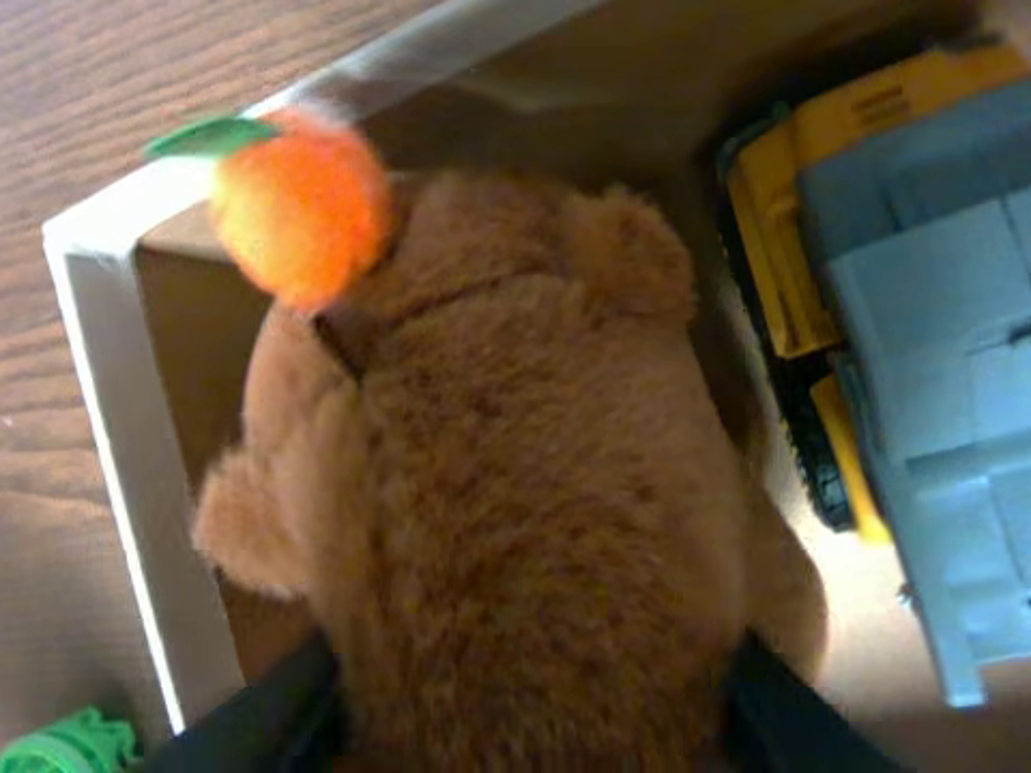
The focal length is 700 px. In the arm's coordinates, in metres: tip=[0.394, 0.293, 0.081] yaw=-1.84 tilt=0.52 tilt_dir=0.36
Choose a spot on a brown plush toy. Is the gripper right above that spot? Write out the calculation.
Brown plush toy: pixel (520, 494)
Going straight down, the gripper lands at: (531, 639)
Gap right in the image ≈ 0.006 m
Gap up in the image ≈ 0.023 m
Image right, in the arm's axes = (cos(yaw), sin(yaw)) = (cos(-1.84), sin(-1.84)) = (-0.266, -0.964)
Image up, in the arm's axes = (-sin(yaw), cos(yaw)) = (0.964, -0.266)
Move = gap right × image right + gap up × image up = 0.006 × (-0.266, -0.964) + 0.023 × (0.964, -0.266) = (0.021, -0.012) m
Goal = tip + move = (0.394, 0.293) + (0.021, -0.012) = (0.415, 0.281) m
Distance to move = √(0.021² + (-0.012)²) = 0.024 m
Lined up (within 0.02 m)? 0.024 ≥ 0.02, so no
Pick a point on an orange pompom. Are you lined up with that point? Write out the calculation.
Orange pompom: pixel (299, 205)
Going straight down, the gripper lands at: (531, 639)
Gap right in the image ≈ -0.023 m
Gap up in the image ≈ 0.056 m
Image right, in the arm's axes = (cos(yaw), sin(yaw)) = (cos(-1.84), sin(-1.84)) = (-0.266, -0.964)
Image up, in the arm's axes = (-sin(yaw), cos(yaw)) = (0.964, -0.266)
Move = gap right × image right + gap up × image up = -0.023 × (-0.266, -0.964) + 0.056 × (0.964, -0.266) = (0.060, 0.007) m
Goal = tip + move = (0.394, 0.293) + (0.060, 0.007) = (0.454, 0.300) m
Distance to move = √(0.060² + 0.007²) = 0.060 m
Lined up (within 0.02 m)? 0.060 ≥ 0.02, so no
